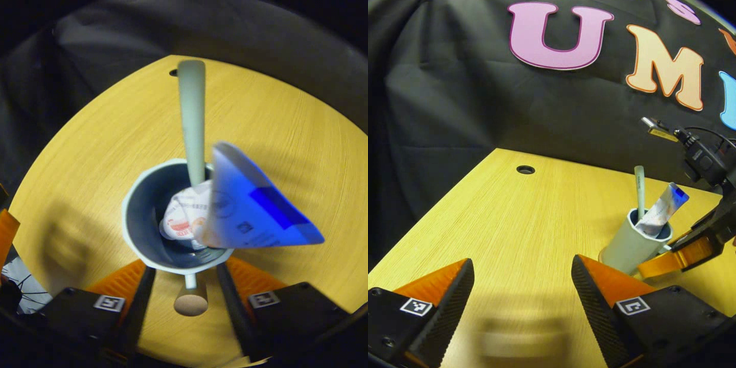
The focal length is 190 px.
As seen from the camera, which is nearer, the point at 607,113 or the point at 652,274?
the point at 652,274

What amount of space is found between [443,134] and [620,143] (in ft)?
1.993

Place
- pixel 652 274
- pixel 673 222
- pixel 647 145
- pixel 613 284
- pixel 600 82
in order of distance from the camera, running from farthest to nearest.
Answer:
pixel 647 145
pixel 600 82
pixel 673 222
pixel 652 274
pixel 613 284

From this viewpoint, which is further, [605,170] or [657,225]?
[605,170]

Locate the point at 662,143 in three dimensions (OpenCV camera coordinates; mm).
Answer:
(404, -161, 585)

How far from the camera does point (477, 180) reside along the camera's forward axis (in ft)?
1.434

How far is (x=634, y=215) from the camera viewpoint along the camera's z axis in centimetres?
26.9

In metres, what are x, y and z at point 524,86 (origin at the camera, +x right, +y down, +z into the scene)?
(-0.073, -0.340, 0.509)

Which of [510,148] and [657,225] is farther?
[510,148]

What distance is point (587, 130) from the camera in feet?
1.936

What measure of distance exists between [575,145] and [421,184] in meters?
0.627

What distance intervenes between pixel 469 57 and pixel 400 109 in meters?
0.315

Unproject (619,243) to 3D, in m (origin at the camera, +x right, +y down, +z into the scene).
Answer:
(0.101, 0.097, 0.252)

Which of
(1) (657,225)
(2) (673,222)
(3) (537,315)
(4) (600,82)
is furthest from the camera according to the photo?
(4) (600,82)

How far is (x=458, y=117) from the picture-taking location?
539 mm

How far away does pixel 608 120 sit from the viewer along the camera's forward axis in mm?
563

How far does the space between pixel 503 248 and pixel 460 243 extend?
70 mm

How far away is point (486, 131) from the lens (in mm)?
595

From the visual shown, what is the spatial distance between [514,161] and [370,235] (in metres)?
0.708

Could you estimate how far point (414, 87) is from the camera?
429 millimetres

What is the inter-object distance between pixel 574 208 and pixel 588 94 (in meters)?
0.389

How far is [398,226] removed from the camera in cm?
64.2

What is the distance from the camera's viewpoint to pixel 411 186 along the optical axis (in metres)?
0.633
